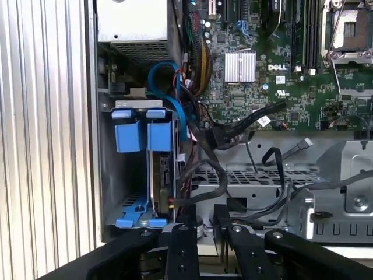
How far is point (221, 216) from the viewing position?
138mm

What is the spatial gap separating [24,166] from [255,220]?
380mm

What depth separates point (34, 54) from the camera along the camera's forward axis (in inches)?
14.64

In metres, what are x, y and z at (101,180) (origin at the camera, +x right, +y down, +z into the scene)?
(-0.081, 0.035, 0.217)

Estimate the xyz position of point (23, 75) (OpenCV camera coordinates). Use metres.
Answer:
(-0.269, -0.112, 0.375)

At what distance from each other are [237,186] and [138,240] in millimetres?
188

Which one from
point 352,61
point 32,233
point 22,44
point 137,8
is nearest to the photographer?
point 137,8

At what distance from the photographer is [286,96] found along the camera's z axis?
0.336 metres

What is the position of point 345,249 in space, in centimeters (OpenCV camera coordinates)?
(18.1, 12.2, 26.0)

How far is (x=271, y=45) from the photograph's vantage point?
0.330m

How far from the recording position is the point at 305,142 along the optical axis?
337 millimetres

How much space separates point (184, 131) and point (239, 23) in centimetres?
17.7

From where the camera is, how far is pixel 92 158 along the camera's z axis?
0.207 m

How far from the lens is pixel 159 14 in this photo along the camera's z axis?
19.6 cm

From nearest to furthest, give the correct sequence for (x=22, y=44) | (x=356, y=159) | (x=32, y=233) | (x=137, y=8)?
(x=137, y=8)
(x=356, y=159)
(x=22, y=44)
(x=32, y=233)

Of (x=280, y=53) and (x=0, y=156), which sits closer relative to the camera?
(x=280, y=53)

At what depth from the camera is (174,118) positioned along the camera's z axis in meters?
0.220

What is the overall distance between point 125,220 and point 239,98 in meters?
0.229

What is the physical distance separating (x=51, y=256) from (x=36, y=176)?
145 millimetres

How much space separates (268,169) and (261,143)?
0.137 feet

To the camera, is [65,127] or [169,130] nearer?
[169,130]

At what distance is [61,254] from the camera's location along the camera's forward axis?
399 mm
